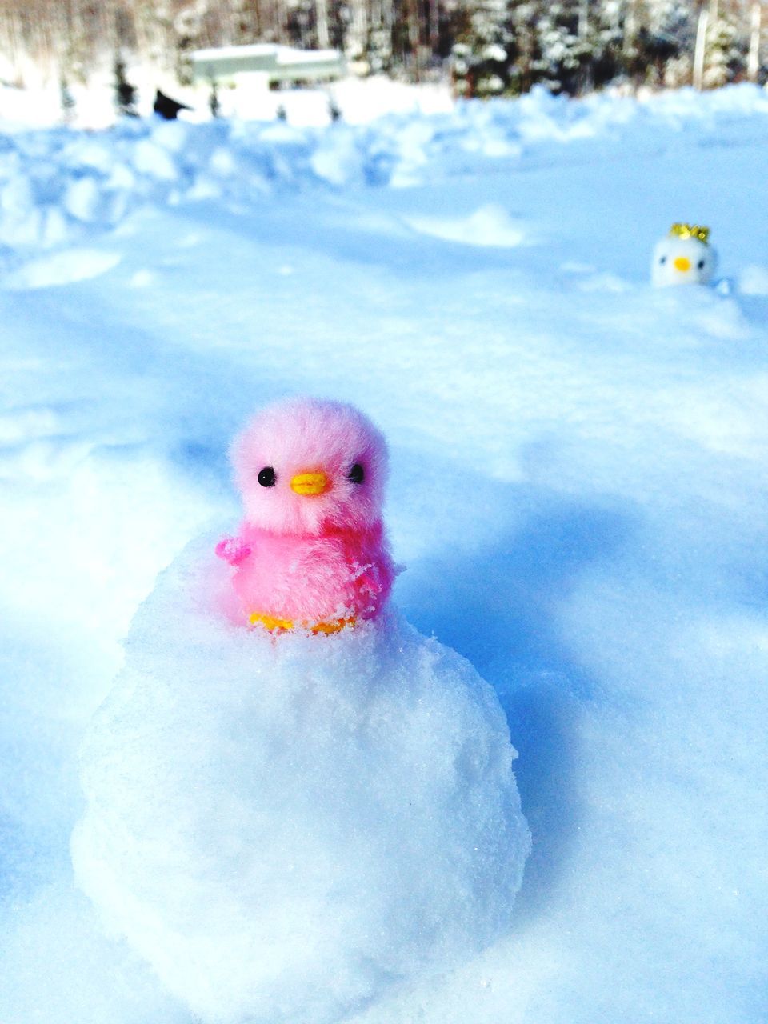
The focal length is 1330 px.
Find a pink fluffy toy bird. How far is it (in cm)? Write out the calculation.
Location: (310, 519)
Edge pixels: (308, 630), (310, 398)
Size in the image = sqrt((310 - 308)**2 + (630 - 398)**2) = 232 px
Physical size ~ 6.7 cm
Depth = focal length * physical size / size in the image = 1330 * 6.7 / 232 = 38.4 cm
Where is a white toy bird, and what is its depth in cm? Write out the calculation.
Location: (683, 257)
Edge pixels: (653, 282), (709, 236)
Size in the image = sqrt((709 - 653)**2 + (282 - 236)**2) = 72 px
Physical size ~ 4.7 cm
Depth = focal length * physical size / size in the image = 1330 * 4.7 / 72 = 86.8 cm
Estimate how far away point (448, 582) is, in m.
0.546
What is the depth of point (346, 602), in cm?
38.5
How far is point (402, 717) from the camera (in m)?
0.383
